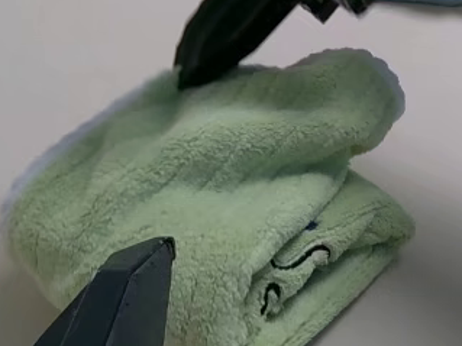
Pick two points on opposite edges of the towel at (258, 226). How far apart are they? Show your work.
Actual size ≈ 12.9 cm
Endpoints: (135, 92), (337, 313)
Size in pixels = √((337 - 135)² + (313 - 92)²) = 299 px
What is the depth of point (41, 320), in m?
0.256
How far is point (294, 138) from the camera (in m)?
0.224
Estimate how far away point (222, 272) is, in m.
0.188
